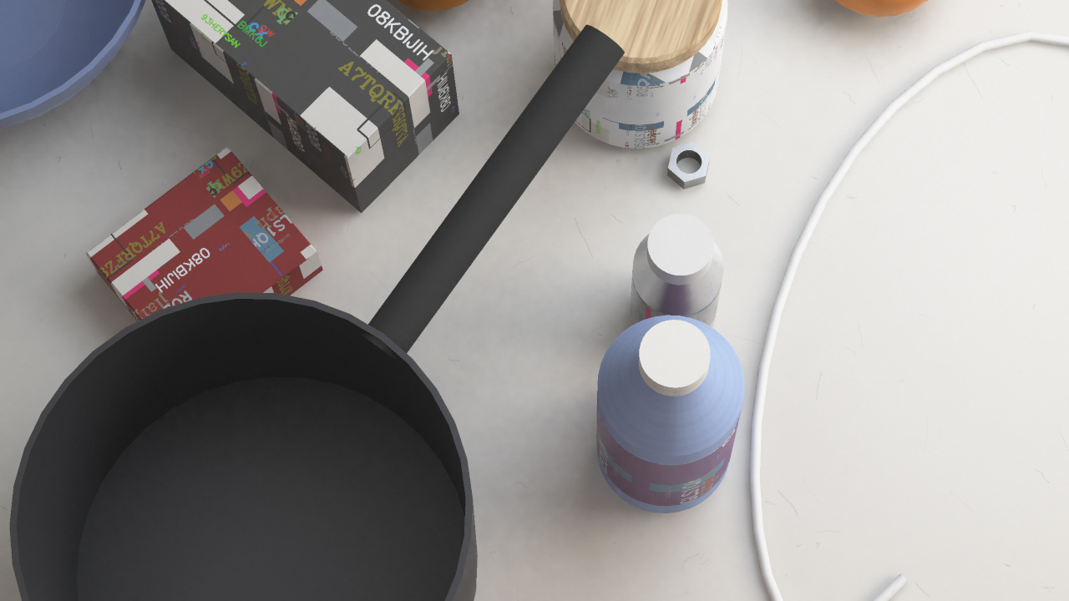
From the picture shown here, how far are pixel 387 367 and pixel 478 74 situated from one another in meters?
0.199

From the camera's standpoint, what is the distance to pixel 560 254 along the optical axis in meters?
1.167

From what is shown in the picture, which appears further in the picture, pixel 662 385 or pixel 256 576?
pixel 256 576

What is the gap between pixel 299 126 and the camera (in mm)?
1128

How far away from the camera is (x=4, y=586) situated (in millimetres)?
1120

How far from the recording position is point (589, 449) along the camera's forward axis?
3.724ft

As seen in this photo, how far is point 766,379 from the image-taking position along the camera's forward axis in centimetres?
114.0

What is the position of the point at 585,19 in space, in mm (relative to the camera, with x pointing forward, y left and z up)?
(1094, -24, 131)

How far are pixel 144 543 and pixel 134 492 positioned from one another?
2.6 cm

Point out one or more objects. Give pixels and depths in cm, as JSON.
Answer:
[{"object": "bottle", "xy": [667, 412], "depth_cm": 100.7}]

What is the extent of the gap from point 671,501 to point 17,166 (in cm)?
37.5

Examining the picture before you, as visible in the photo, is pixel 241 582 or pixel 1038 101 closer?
pixel 241 582

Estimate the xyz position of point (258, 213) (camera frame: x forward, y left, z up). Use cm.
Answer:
(114.6, 13.5, 4.3)

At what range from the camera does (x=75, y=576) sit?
1114 mm

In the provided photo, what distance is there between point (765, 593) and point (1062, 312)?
0.205 metres

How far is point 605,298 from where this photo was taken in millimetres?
1159

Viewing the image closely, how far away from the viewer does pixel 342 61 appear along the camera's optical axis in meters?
1.122

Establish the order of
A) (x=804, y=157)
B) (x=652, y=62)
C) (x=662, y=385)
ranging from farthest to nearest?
1. (x=804, y=157)
2. (x=652, y=62)
3. (x=662, y=385)
